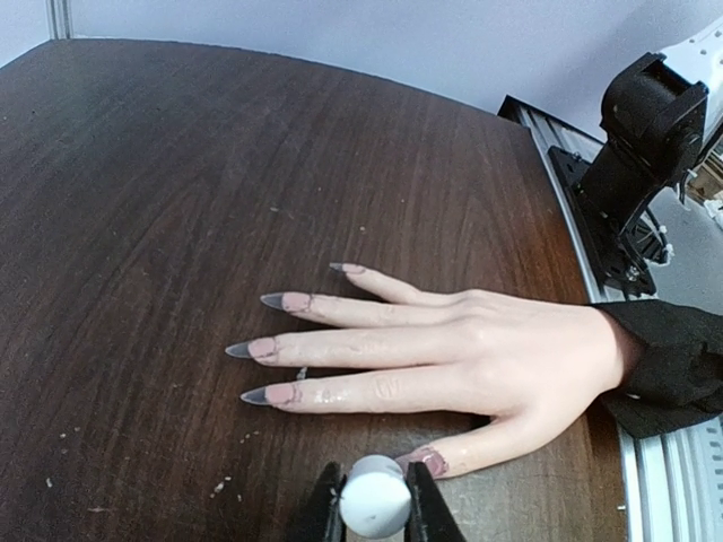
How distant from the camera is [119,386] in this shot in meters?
0.14

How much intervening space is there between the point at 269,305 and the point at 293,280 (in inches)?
1.21

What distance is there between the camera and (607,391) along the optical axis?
0.18 m

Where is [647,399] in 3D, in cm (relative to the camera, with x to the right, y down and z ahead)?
(16.2, 6.8, 17.6)

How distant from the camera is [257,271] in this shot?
19.2cm

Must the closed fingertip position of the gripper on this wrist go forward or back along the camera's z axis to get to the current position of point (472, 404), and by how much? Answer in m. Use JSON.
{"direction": "forward", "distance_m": 0.056}

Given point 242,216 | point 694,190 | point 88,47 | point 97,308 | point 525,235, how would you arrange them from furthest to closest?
point 694,190 → point 88,47 → point 525,235 → point 242,216 → point 97,308

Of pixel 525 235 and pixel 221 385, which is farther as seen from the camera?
pixel 525 235

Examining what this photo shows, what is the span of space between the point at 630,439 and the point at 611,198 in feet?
0.67

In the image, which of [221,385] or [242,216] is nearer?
[221,385]

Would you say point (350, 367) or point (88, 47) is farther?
point (88, 47)

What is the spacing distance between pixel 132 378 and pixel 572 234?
1.059 feet

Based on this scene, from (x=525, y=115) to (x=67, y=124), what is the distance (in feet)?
1.69

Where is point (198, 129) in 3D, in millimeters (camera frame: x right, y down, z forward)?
(-135, -119, 259)

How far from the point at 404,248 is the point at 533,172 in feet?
0.66

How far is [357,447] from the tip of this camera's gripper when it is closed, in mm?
59

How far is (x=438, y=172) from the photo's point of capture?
0.959 ft

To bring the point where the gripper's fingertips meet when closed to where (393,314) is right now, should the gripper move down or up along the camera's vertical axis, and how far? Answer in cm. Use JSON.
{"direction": "up", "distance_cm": 3.9}

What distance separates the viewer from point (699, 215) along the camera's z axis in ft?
1.46

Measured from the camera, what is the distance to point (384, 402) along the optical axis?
143mm

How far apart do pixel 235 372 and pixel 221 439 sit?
0.03 meters

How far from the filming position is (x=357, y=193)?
0.824 feet

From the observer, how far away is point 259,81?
1.080ft

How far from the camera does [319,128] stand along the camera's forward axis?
0.29 m

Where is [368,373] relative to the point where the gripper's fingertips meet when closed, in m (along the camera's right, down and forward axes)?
(-0.002, -0.017, 0.056)

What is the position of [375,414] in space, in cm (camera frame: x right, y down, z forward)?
(0.2, 5.8, 16.1)

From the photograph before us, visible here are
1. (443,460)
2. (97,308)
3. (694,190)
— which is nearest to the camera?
(443,460)
